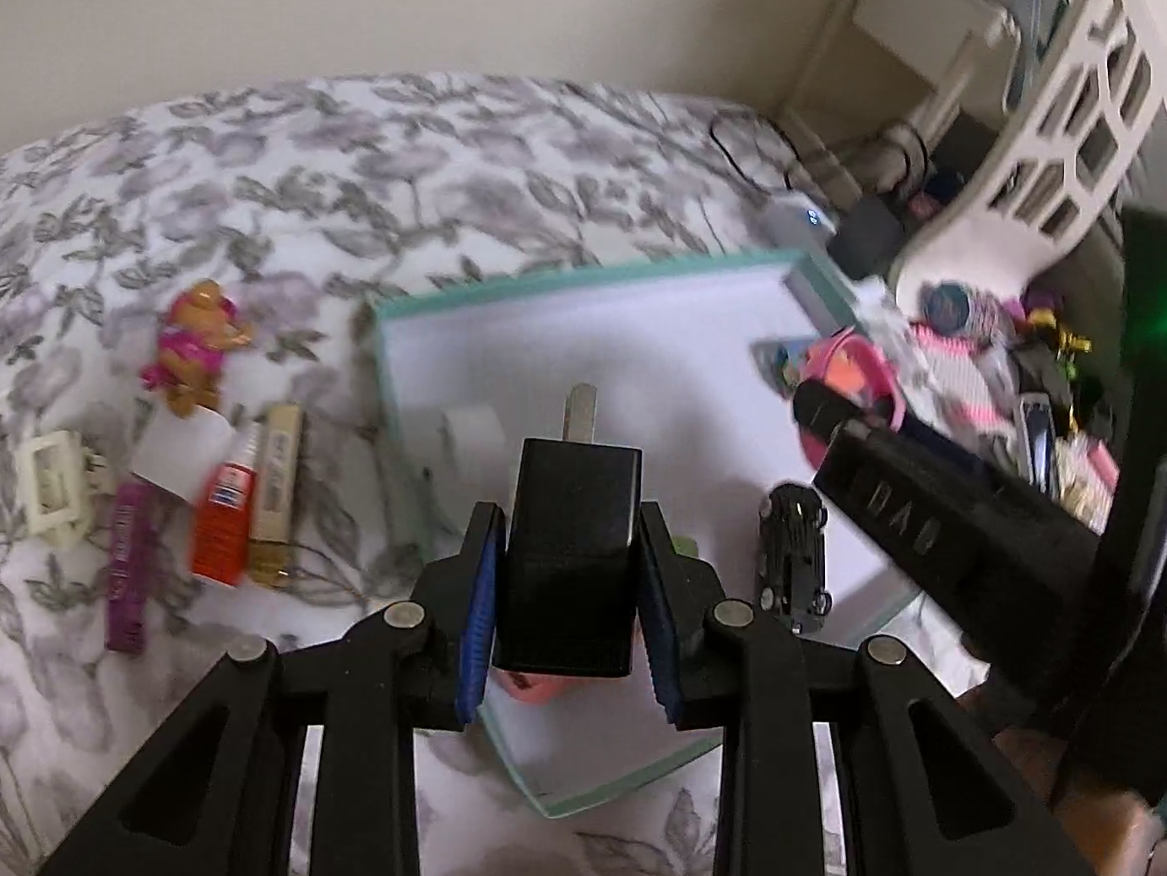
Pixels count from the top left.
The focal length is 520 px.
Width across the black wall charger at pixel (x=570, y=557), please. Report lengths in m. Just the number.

0.026

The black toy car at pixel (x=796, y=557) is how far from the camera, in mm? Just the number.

212

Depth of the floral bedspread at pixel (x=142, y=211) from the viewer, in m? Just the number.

0.271

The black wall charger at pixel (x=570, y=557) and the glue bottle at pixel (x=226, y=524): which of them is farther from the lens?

glue bottle

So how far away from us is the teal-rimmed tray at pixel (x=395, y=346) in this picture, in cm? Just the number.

25.7

